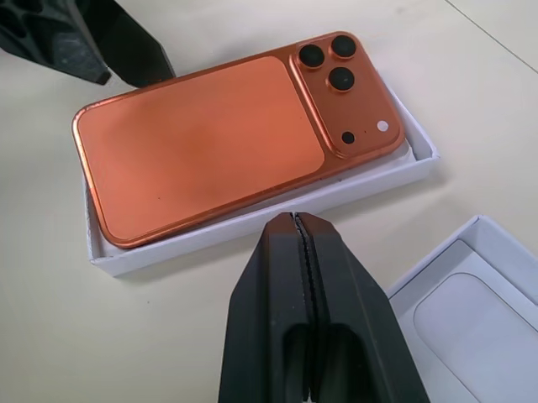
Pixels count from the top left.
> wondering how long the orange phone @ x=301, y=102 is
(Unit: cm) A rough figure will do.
17 cm.
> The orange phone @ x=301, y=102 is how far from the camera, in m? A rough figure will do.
0.18 m.
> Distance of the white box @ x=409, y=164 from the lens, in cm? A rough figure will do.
18 cm.
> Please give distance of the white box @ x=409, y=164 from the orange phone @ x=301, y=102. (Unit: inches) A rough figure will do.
3 in.
